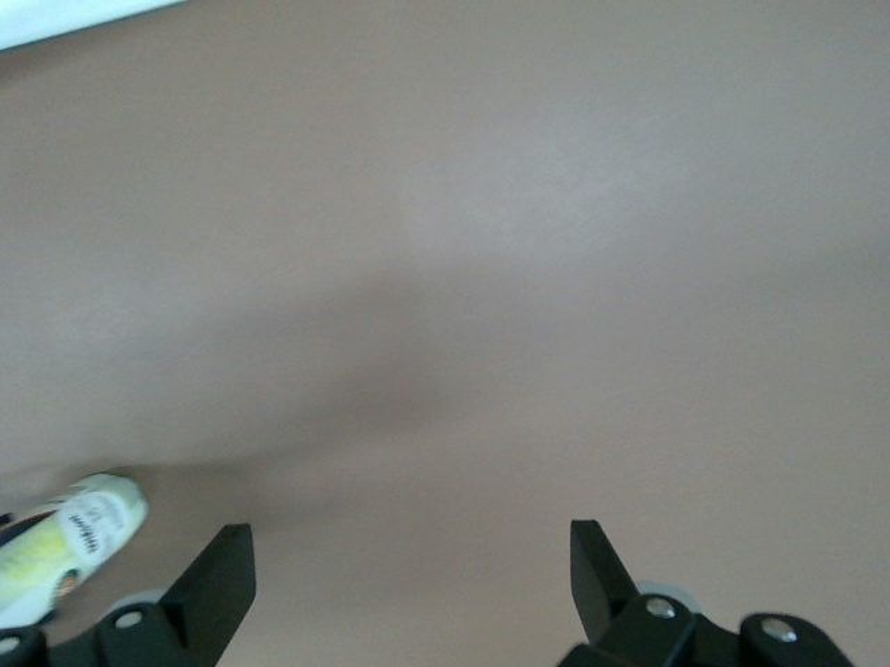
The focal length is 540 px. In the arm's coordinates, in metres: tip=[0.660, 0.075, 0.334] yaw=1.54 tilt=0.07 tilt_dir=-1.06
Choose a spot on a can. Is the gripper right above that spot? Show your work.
Can: pixel (63, 549)
Spot straight below the gripper: (456, 343)
Error right in the picture ≈ -0.307 m
Error up in the picture ≈ -0.145 m
Picture right, in the arm's axes = (cos(yaw), sin(yaw)) = (cos(1.54), sin(1.54)) = (0.031, 1.000)
Picture up, in the arm's axes = (-sin(yaw), cos(yaw)) = (-1.000, 0.031)
Move = error right × picture right + error up × picture up = -0.307 × (0.031, 1.000) + (-0.145) × (-1.000, 0.031) = (0.135, -0.311) m
New position = tip + move = (0.660, 0.075) + (0.135, -0.311) = (0.795, -0.236) m
Length of the move = √(0.135² + (-0.311)²) = 0.339 m
Lined up (within 0.02 m)? 0.339 ≥ 0.02, so no
